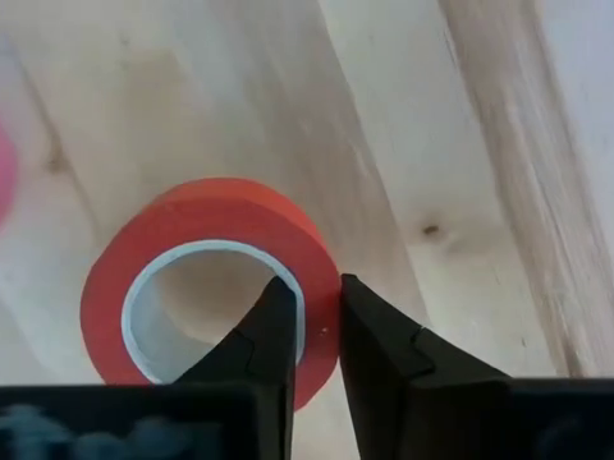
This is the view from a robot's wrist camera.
Operator: What's the depth to the red tape roll located at (210, 288)? Use a full sentence.
Robot: Relative to the camera, the red tape roll located at (210, 288) sits at a depth of 13.7 cm.
Operator: Say the depth of the surface at (554, 65). Use a full sentence.
Robot: The camera is separated from the surface at (554, 65) by 11.8 cm.
Operator: Which is the far one, the surface at (320, 334) or the surface at (221, 176)? Use a full sentence.
Robot: Comparing the surface at (221, 176) and the surface at (320, 334), the more distant object is the surface at (221, 176).
